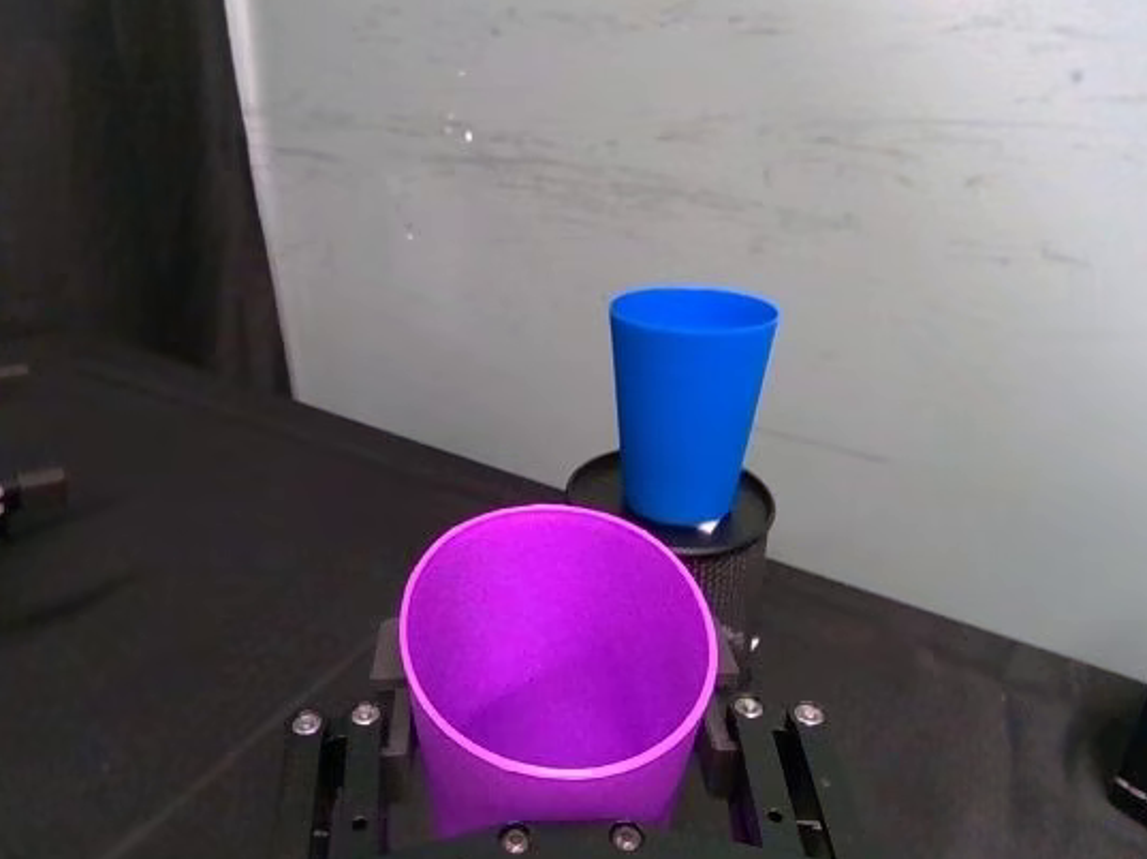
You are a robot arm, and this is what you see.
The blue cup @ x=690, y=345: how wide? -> Probably around 5.0 cm.
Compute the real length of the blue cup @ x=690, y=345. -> Maybe 9.7 cm.
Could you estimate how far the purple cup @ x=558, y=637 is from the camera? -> That's 16.9 cm.
